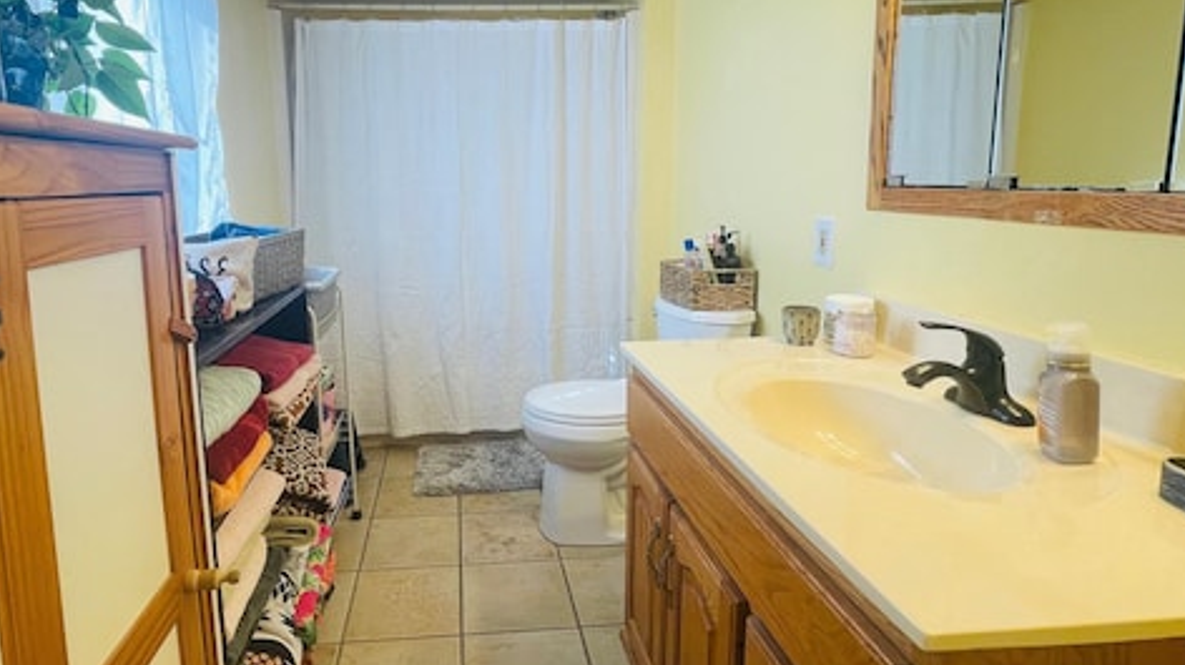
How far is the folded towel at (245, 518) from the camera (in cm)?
128.4
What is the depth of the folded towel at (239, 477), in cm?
120.2
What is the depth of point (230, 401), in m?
1.259
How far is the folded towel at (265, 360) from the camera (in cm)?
163.6
